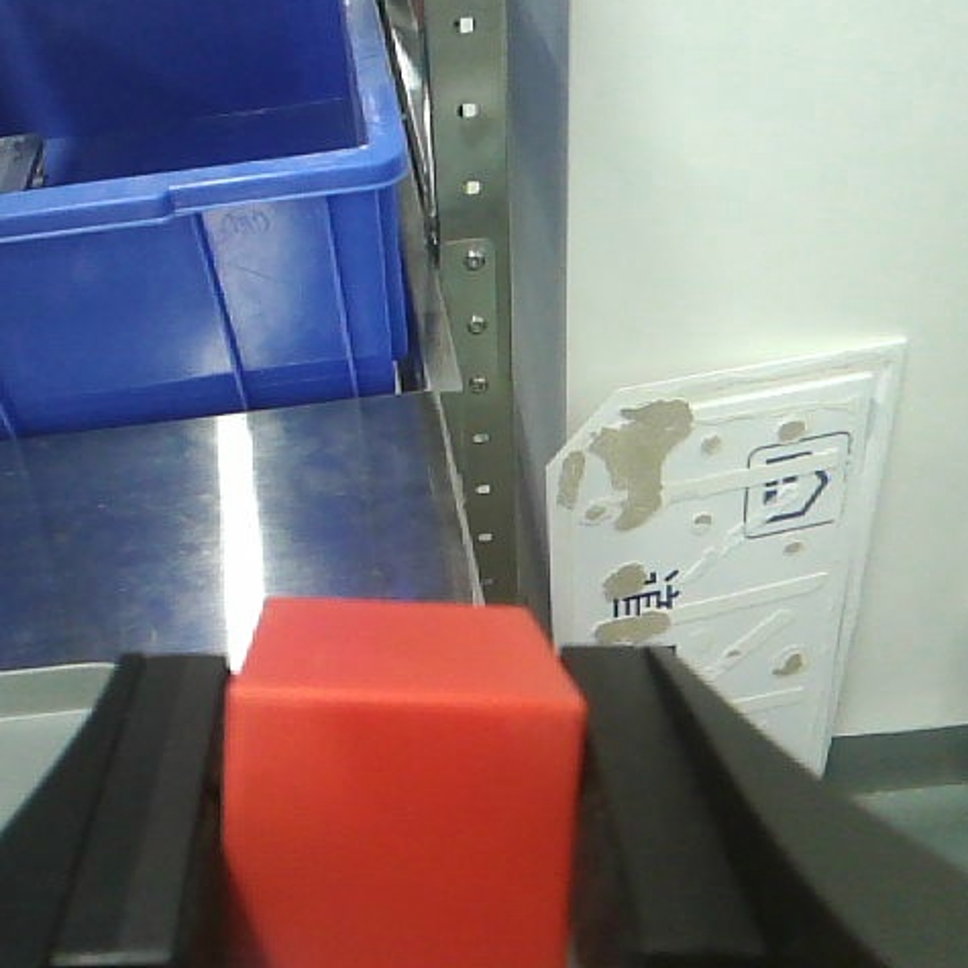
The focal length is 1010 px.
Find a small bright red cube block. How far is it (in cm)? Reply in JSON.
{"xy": [402, 775], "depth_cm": 8.9}
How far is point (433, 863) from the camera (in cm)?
9.1
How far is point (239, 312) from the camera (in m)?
0.539
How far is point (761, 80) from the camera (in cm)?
69.4
